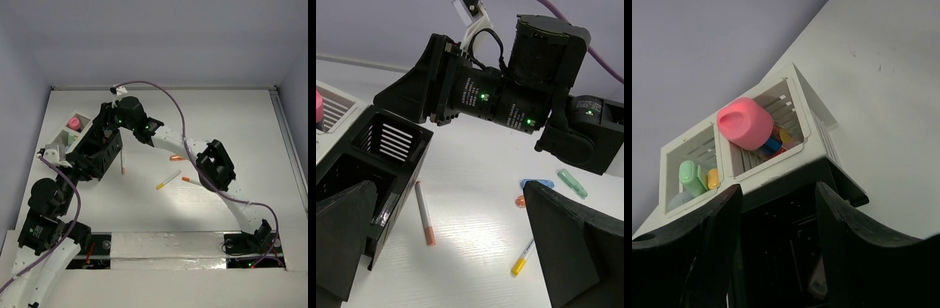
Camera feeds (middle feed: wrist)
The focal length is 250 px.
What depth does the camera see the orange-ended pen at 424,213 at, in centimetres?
The orange-ended pen at 424,213 sits about 43.3 centimetres away.
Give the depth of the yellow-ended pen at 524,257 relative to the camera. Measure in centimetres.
About 44.9 centimetres.
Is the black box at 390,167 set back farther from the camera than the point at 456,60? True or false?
True
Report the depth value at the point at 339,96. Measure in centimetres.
Somewhere near 36.9 centimetres.
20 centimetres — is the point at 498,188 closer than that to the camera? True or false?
False
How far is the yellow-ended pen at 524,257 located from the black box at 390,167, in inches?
I'd say 11.5 inches.
